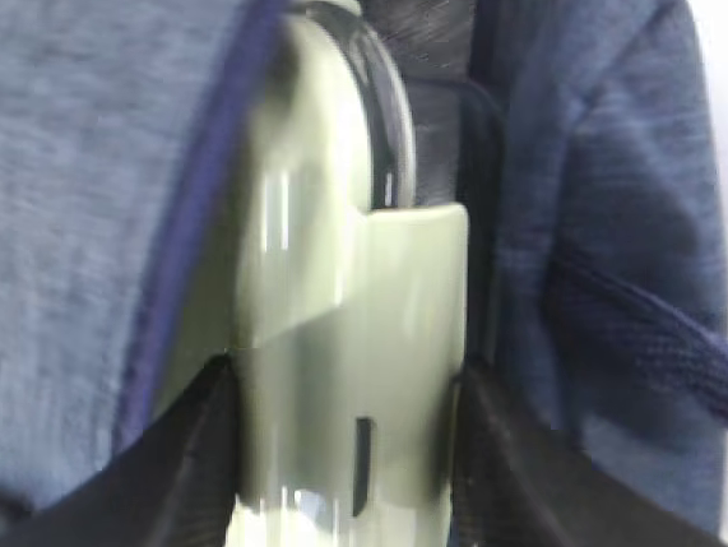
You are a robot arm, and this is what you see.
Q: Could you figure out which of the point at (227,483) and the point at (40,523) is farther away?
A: point at (227,483)
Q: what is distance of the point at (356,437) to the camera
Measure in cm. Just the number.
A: 9.5
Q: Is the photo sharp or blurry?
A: Somewhat blurry
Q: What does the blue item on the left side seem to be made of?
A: It seems to be made of fabric.
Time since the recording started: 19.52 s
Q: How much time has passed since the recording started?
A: 19.52 seconds have passed since the recording started.
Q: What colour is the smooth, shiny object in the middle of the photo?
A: It is a pale yellowish green.
